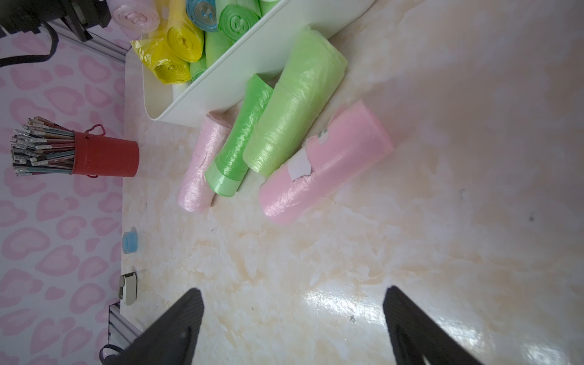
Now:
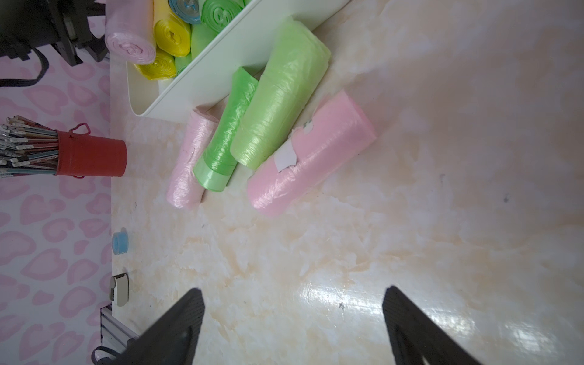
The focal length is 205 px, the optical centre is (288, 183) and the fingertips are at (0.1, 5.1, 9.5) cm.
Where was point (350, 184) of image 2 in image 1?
[365, 195]
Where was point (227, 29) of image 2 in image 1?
[245, 37]
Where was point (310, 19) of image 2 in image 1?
[326, 28]
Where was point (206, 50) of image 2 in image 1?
[222, 57]
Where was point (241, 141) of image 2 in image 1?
[255, 148]
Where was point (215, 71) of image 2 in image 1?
[229, 78]
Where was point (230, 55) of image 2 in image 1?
[245, 62]
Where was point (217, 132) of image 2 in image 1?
[230, 138]
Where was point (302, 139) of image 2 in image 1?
[317, 149]
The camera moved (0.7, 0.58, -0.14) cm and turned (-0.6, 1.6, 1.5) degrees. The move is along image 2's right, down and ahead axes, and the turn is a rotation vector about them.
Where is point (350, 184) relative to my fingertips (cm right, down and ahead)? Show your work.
Same point in image 1: (365, 195)
Lens distortion: small
Corrected for the turn = (365, 195) rotated by (0.6, -1.6, -1.5) degrees = (359, 191)
Shift in x = 359 - 350 = 9 px, too small to triangulate
Depth by eye ≈ 20.3 cm
Right of the camera = (x - centre x) · depth / focal length = (350 - 288) · 20.3 / 205 = 6.1 cm
Down from the camera = (y - centre y) · depth / focal length = (184 - 183) · 20.3 / 205 = 0.1 cm
From the fingertips = (right, down, depth) - fingertips = (6.1, 0.1, 20.3) - (0.1, 5.1, 9.5) = (6.0, -5.0, 10.8) cm
Between the fingers? no
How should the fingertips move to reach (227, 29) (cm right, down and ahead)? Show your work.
Same point in image 1: (245, 37)
Lens distortion: small
Corrected for the turn = (245, 37) rotated by (0.6, -1.6, -1.5) degrees = (235, 34)
Shift in x = 235 - 227 = 8 px, too small to triangulate
Depth by eye ≈ 18.8 cm
Right of the camera ≈ -5.6 cm
Down from the camera ≈ -13.2 cm
From the fingertips = (right, down, depth) - fingertips = (-5.6, -13.2, 18.8) - (0.1, 5.1, 9.5) = (-5.7, -18.3, 9.3) cm
Between the fingers? no
